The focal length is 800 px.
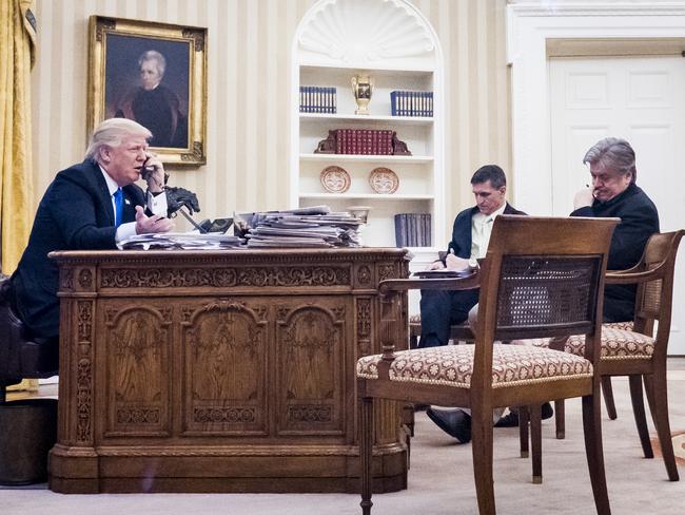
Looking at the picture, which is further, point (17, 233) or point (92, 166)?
point (17, 233)

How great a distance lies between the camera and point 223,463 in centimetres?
254

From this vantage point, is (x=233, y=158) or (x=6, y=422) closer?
(x=6, y=422)

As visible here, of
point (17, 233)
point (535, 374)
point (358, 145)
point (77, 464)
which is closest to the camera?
point (535, 374)

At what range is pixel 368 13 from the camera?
6.01m

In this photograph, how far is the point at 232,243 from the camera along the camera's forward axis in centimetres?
268

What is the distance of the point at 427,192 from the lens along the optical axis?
6.06 m

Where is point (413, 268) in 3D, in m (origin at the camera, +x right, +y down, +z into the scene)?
(0.51, 0.08, 5.78)

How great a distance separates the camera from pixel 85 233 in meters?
2.74

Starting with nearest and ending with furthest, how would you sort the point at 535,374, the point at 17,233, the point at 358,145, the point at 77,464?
the point at 535,374 → the point at 77,464 → the point at 17,233 → the point at 358,145

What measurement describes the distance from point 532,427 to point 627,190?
127 cm

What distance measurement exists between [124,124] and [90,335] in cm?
85

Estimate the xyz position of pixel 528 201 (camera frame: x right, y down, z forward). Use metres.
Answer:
(1.37, -0.41, 5.90)

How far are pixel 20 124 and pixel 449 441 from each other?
3.25 m

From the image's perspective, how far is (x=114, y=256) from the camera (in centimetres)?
256

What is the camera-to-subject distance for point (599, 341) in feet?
7.18

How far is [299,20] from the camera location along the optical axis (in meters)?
5.77

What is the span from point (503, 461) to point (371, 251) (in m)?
1.03

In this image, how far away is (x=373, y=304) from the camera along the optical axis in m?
2.53

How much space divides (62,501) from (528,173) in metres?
4.34

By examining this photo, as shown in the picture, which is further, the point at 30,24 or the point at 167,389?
the point at 30,24

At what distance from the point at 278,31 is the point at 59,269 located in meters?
3.57

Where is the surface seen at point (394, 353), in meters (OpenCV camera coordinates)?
(0.14, 0.26, 2.18)
